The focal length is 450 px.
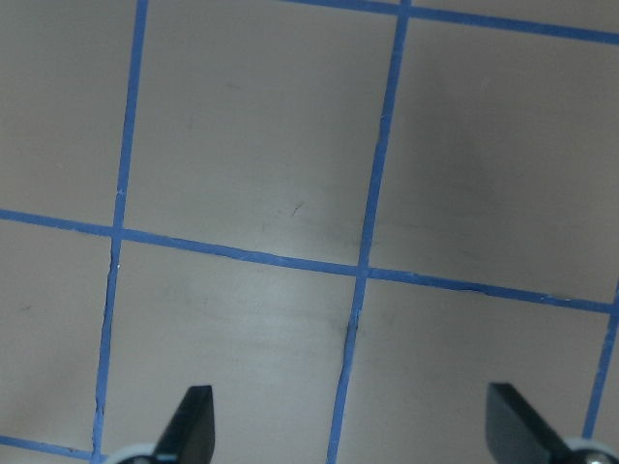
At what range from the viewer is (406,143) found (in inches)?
16.27

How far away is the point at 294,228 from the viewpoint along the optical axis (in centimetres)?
42.7

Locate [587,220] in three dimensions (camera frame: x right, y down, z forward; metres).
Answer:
(0.253, -0.010, 0.412)

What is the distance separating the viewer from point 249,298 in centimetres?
43.7

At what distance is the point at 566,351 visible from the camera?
0.42m

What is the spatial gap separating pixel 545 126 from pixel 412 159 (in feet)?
0.40

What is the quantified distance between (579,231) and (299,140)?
0.896 ft

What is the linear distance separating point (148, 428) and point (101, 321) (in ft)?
0.40

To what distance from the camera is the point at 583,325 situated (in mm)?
422

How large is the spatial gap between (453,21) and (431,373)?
328mm

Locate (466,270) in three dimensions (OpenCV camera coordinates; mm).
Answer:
(144, 37, 422)

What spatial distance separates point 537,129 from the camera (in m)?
0.41

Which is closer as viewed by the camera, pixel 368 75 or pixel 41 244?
pixel 368 75

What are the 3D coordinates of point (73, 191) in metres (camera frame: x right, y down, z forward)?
(-0.235, -0.038, 0.435)

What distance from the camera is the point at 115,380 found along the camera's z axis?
45.3cm

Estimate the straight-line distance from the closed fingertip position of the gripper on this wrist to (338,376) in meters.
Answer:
0.29

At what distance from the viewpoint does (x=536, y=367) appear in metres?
0.43

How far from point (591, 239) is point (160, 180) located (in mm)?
409

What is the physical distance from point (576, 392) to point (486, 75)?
31.3 cm

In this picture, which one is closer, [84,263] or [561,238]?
[561,238]

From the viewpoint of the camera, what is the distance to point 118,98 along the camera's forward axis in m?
0.42

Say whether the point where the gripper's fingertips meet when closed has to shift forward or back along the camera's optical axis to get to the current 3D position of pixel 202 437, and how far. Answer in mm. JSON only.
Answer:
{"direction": "back", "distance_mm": 28}

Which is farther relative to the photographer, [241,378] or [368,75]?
[241,378]

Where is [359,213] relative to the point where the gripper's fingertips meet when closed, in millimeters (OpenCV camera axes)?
(31, -76, 262)

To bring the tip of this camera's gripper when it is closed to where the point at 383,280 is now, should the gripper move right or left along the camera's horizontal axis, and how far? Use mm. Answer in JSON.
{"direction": "right", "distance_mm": 55}
